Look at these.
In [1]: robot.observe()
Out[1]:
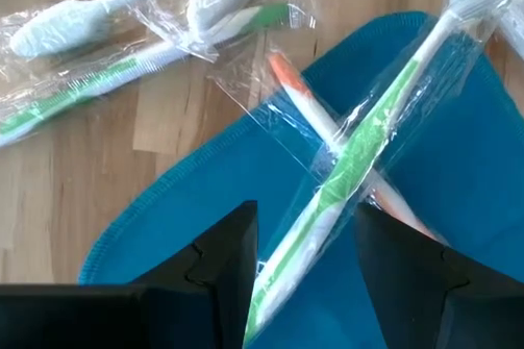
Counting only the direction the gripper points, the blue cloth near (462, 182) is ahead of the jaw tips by 3 centimetres.
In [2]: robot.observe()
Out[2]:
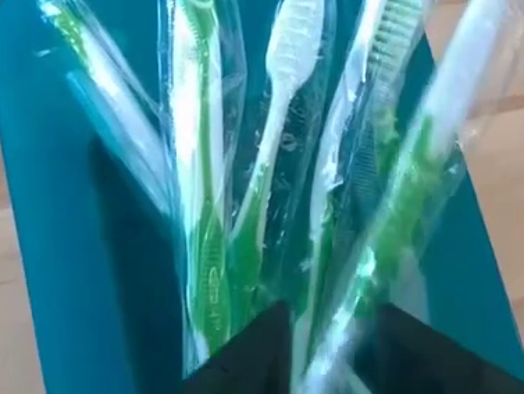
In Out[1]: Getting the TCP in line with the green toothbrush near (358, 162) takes 2 centimetres to the right and 2 centimetres up.
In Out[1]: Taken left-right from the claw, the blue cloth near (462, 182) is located 7 centimetres to the right.
